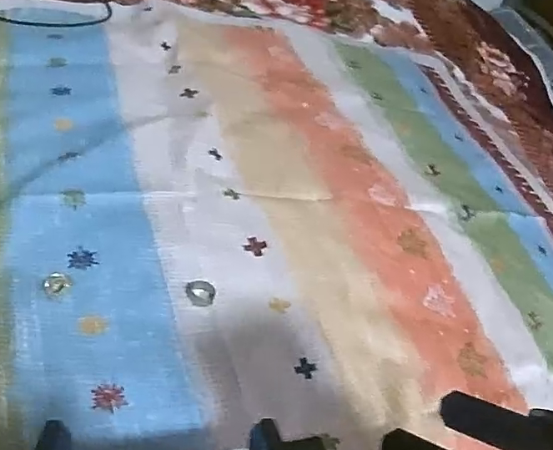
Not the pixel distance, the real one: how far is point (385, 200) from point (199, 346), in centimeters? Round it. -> The 3D distance between point (385, 200) and point (199, 346) comes to 30cm.
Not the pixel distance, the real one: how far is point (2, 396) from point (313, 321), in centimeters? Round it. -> The 3D distance between point (2, 396) and point (313, 321) comes to 24cm.
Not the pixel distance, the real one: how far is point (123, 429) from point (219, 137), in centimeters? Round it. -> The 3D distance between point (123, 429) and point (219, 137) comes to 33cm.
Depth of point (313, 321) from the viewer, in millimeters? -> The camera sees point (313, 321) at a depth of 399mm.
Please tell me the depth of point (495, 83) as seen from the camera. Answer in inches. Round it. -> From where the picture was taken, point (495, 83) is about 43in away.
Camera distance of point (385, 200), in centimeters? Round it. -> Seen from the camera, point (385, 200) lies at a depth of 57cm.
